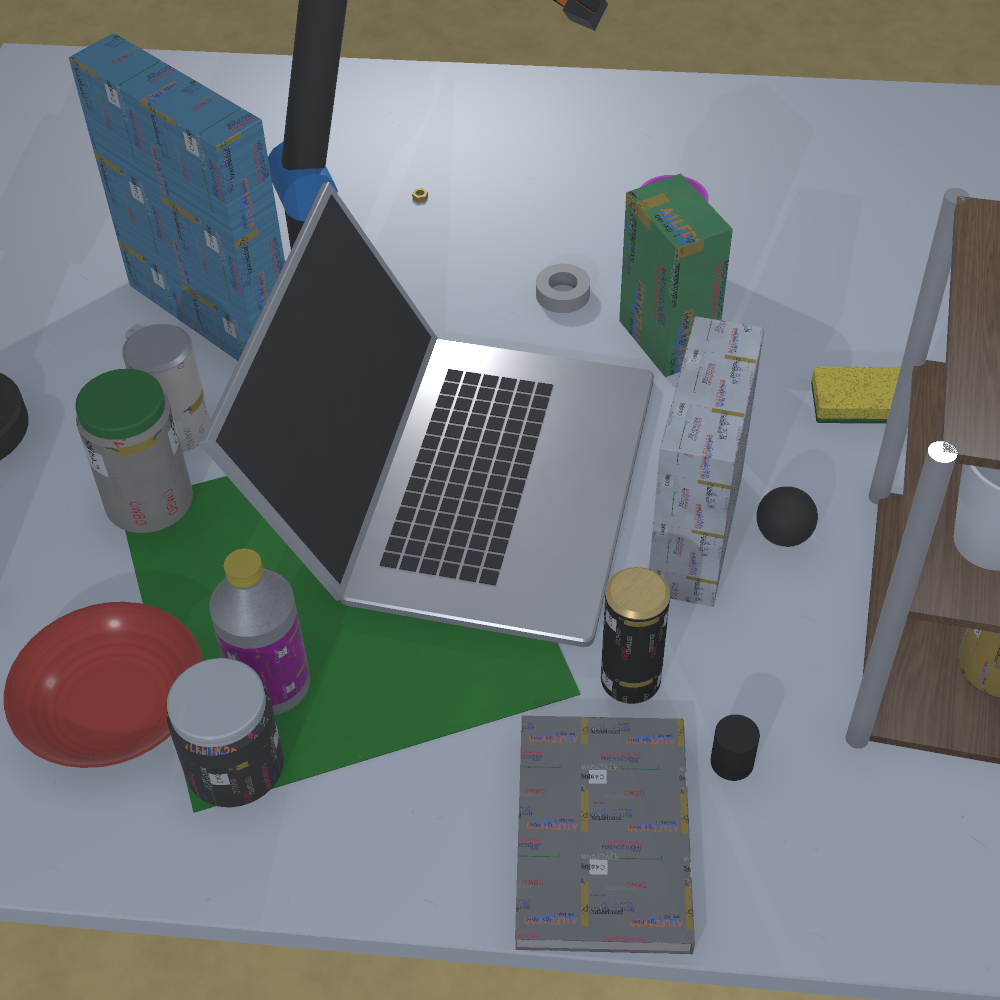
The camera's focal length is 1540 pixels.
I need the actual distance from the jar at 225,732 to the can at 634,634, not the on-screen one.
About 0.34 m.
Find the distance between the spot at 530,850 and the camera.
About 1.24 m.
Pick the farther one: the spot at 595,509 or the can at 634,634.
The spot at 595,509.
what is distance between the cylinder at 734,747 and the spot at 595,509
About 0.30 m.
